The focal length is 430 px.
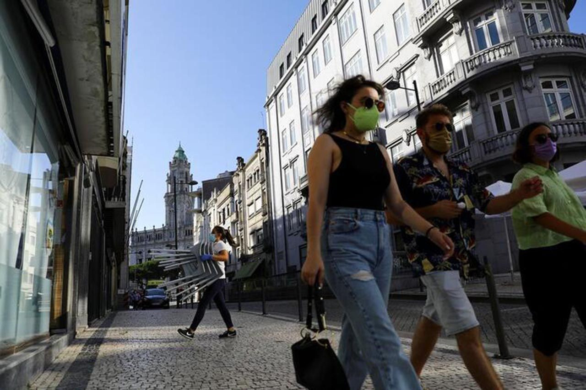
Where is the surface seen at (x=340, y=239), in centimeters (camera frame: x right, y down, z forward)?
(23, 22, 209)

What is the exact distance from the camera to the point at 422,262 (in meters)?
2.54

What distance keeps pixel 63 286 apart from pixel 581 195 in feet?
31.2

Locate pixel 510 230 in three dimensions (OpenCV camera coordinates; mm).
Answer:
(8664, 1403, 17297)

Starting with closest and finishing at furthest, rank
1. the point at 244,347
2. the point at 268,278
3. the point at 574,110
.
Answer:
the point at 244,347 → the point at 574,110 → the point at 268,278

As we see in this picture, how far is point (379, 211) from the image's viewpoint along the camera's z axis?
2215 millimetres

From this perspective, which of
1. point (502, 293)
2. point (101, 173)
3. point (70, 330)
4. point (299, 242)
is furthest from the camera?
point (299, 242)

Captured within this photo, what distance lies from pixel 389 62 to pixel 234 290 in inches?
754

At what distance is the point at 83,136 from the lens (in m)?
7.45

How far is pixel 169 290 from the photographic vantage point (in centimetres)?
688

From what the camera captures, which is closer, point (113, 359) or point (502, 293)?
point (113, 359)

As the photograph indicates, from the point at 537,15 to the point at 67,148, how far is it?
19503 mm

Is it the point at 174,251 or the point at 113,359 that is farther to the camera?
the point at 174,251

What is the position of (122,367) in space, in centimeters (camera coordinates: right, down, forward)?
(-182, 185, 464)

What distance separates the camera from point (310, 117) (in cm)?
274

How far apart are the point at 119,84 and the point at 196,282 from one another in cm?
335

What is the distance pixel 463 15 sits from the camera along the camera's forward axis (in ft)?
62.6

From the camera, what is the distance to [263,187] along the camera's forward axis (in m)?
41.7

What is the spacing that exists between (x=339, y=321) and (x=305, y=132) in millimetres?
25766

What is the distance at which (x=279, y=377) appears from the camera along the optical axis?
380cm

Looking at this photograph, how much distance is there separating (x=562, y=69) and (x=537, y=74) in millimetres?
1226

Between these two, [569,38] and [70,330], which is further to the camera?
[569,38]

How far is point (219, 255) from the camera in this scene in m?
7.10
